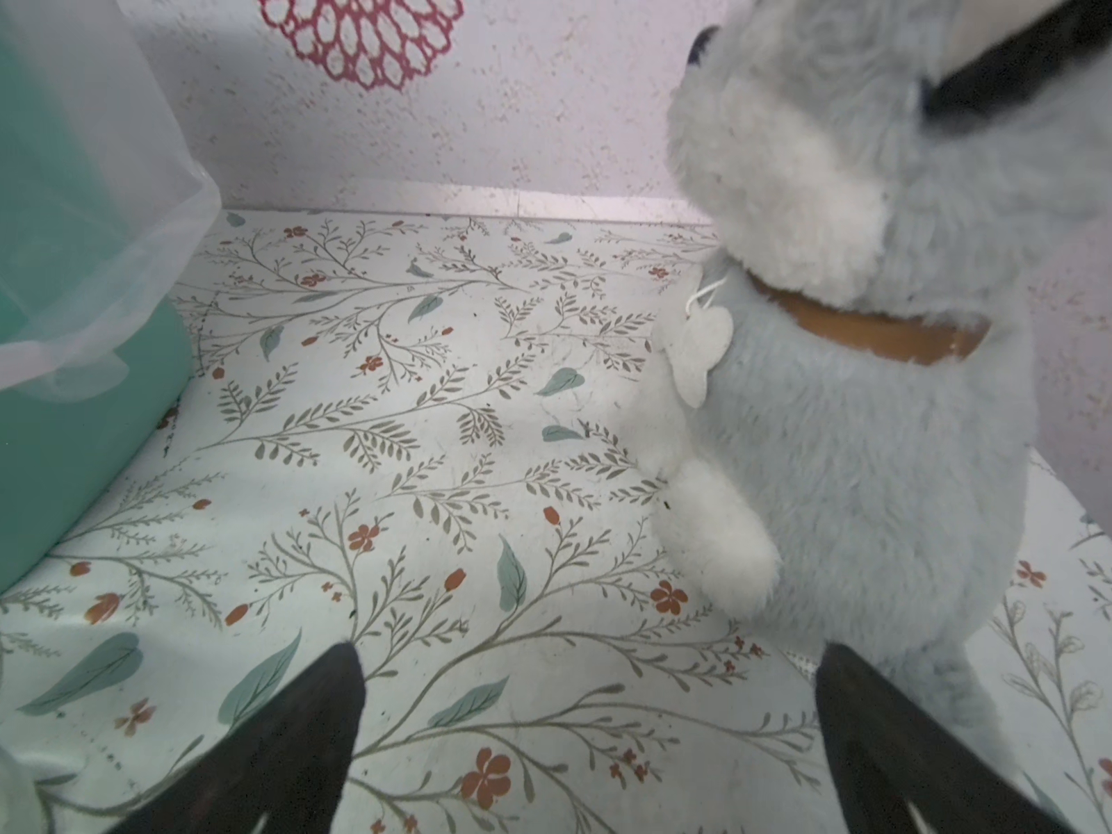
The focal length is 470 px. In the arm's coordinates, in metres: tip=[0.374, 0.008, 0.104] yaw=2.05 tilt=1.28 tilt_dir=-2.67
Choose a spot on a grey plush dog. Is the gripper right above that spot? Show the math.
Grey plush dog: at (868, 433)
Where the gripper would land: (582, 779)
Offset right in the picture: about 0.077 m
Offset up in the picture: about 0.059 m
Picture right, in the arm's axes = (cos(yaw), sin(yaw)) = (cos(2.05), sin(2.05)) = (-0.461, 0.887)
Picture up, in the arm's axes = (-sin(yaw), cos(yaw)) = (-0.887, -0.461)
Move = offset right * picture right + offset up * picture up = 0.077 * (-0.461, 0.887) + 0.059 * (-0.887, -0.461) = (-0.088, 0.041) m
Goal = tip + move = (0.374, 0.008) + (-0.088, 0.041) = (0.286, 0.049) m
Distance to move = sqrt((-0.088)^2 + 0.041^2) = 0.097 m
Lined up (within 0.02 m)? 0.097 >= 0.02, so no
